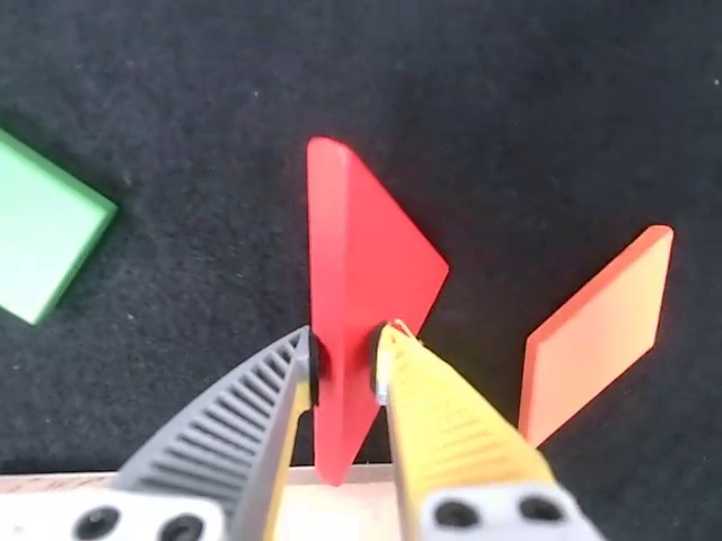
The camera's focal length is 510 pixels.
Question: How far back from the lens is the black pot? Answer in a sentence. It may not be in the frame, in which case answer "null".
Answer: null

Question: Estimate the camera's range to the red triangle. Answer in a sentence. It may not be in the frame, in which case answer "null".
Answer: The camera is 10.9 centimeters from the red triangle.

